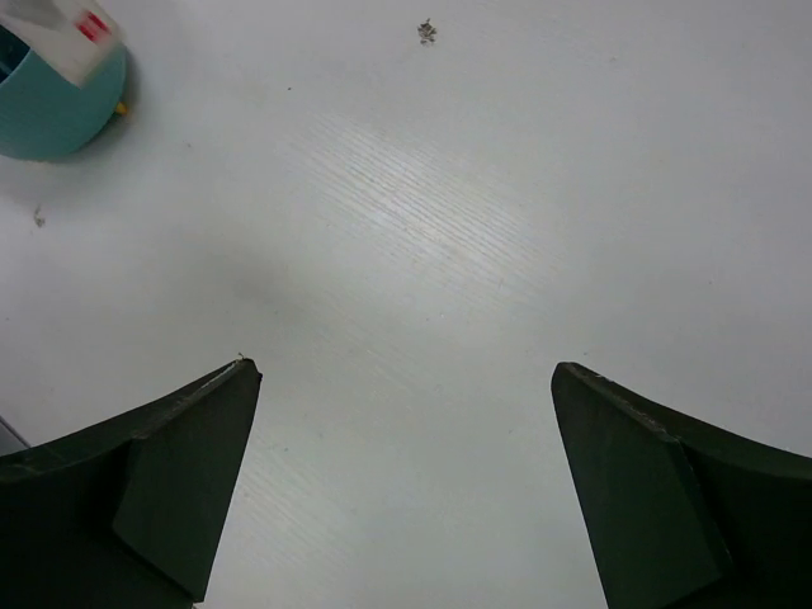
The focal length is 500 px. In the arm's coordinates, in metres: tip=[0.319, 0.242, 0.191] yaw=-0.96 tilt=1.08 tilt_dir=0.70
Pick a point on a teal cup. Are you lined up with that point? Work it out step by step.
Teal cup: pixel (52, 117)
Where the gripper would land if lowered vertically: (452, 393)
Error right in the picture: about -0.288 m
Error up in the picture: about 0.202 m
Picture right, in the arm's axes = (cos(yaw), sin(yaw)) = (cos(-0.96), sin(-0.96)) = (0.574, -0.819)
Picture up, in the arm's axes = (-sin(yaw), cos(yaw)) = (0.819, 0.574)
Move = error right * picture right + error up * picture up = -0.288 * (0.574, -0.819) + 0.202 * (0.819, 0.574) = (0.000, 0.352) m
Goal = tip + move = (0.319, 0.242) + (0.000, 0.352) = (0.319, 0.594) m
Distance to move = sqrt(0.000^2 + 0.352^2) = 0.352 m
Lined up (within 0.02 m)? 0.352 >= 0.02, so no
